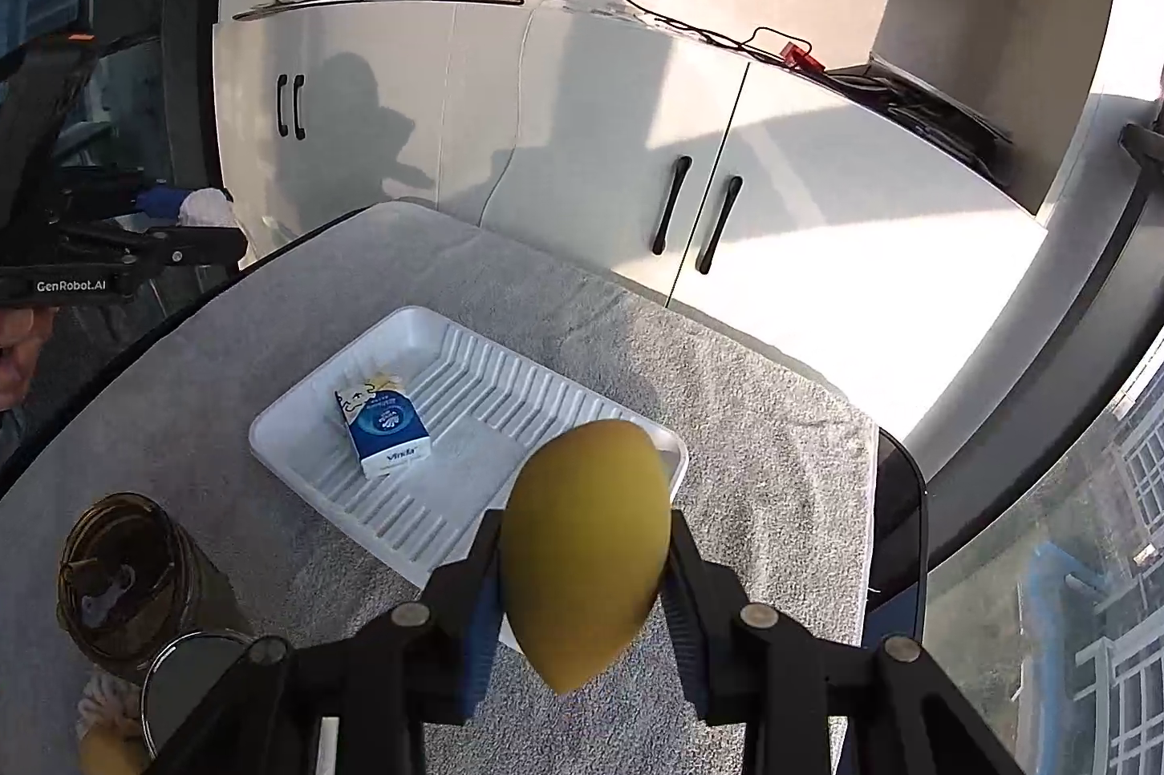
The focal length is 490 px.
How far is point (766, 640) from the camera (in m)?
0.068
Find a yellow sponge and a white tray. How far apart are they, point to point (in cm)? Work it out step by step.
Yellow sponge: pixel (586, 514), depth ≈ 9.3 cm
White tray: pixel (488, 405), depth ≈ 39.3 cm
Offset across the image ≈ 7.8 cm
Depth offset = 39.3 - 9.3 = 30.0 cm
Total distance = √(offset across the image² + depth offset²) = √(7.8² + 30.0²) = 31.0 cm
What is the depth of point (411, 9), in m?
0.501
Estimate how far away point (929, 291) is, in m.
0.453
